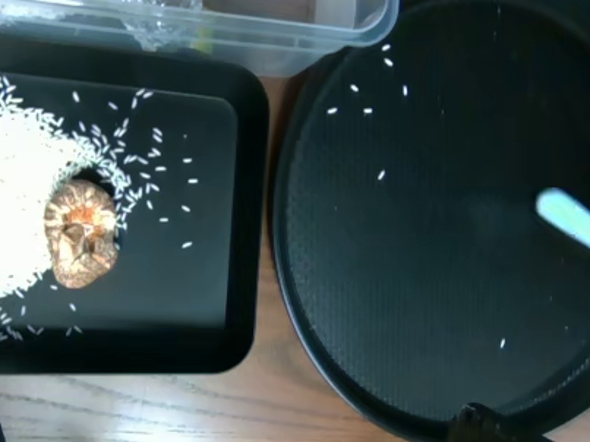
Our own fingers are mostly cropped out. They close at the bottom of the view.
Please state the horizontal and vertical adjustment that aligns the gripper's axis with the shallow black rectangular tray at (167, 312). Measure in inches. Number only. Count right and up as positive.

(-1.6, -3.9)

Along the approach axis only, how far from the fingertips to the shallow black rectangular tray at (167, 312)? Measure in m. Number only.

0.204

